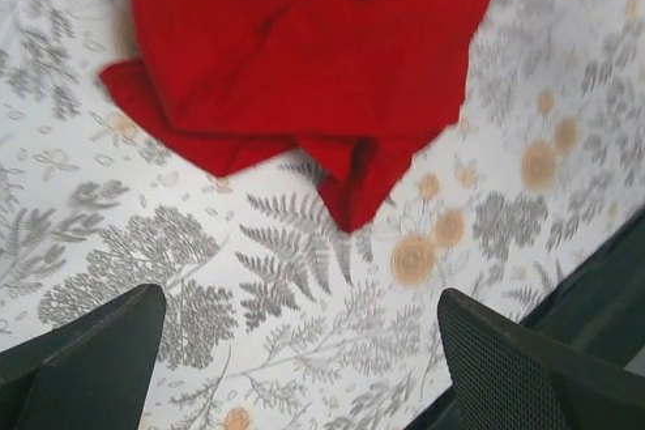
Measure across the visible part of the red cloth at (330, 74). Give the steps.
True size ≈ 22.4 cm
Edge pixels: (101, 74), (465, 74)
Size in pixels = 465 - 101 = 364 px
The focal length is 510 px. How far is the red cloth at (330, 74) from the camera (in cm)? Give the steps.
Distance from the camera = focal length * true size / size in pixels = 510 * 22.4 / 364 = 31.4 cm
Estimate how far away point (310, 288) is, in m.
0.36
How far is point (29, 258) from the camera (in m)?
0.28
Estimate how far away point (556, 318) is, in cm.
46.8
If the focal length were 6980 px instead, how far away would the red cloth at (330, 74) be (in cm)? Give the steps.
Distance from the camera = focal length * true size / size in pixels = 6980 * 22.4 / 364 = 429.5 cm
